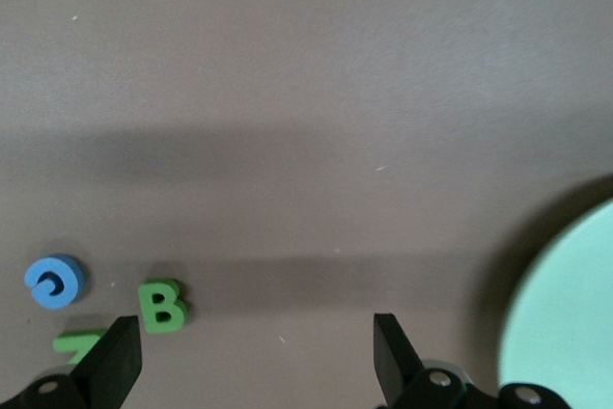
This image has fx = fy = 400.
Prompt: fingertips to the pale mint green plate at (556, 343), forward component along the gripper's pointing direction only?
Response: Approx. 6 cm

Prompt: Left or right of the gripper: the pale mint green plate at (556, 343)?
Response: Right

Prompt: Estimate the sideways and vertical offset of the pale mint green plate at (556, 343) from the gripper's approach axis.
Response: 17 cm right; 4 cm down

